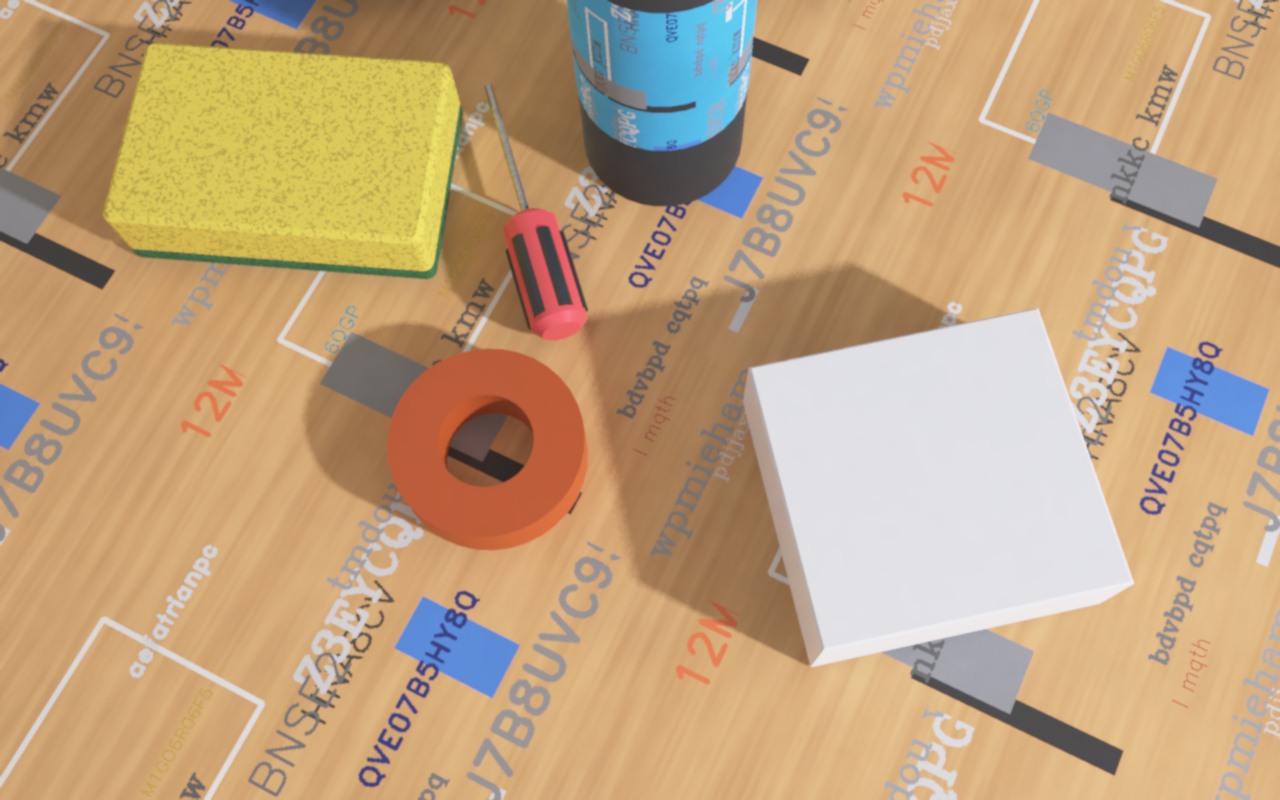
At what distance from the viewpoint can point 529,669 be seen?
413 mm

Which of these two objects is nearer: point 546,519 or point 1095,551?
point 1095,551

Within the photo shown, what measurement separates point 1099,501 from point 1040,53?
0.627 feet

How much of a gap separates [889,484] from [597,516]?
0.326 ft

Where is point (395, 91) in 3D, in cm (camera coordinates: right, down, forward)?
(-8.7, -11.0, 45.2)

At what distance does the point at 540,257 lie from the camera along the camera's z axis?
440 mm

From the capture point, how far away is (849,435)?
1.317ft

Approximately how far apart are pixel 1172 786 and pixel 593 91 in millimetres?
288

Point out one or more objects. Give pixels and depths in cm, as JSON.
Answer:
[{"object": "box", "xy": [930, 487], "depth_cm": 39.5}]

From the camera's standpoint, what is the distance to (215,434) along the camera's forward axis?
0.443 metres

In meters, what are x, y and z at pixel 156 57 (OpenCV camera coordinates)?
(-0.175, -0.124, 0.459)

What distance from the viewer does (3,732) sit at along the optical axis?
0.410 metres

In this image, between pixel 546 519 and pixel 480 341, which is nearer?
pixel 546 519

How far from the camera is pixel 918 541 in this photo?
38.9 centimetres

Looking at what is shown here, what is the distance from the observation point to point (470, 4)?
1.644ft

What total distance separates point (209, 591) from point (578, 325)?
6.04 inches

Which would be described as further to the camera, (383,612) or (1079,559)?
(383,612)

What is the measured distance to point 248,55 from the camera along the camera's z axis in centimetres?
45.8
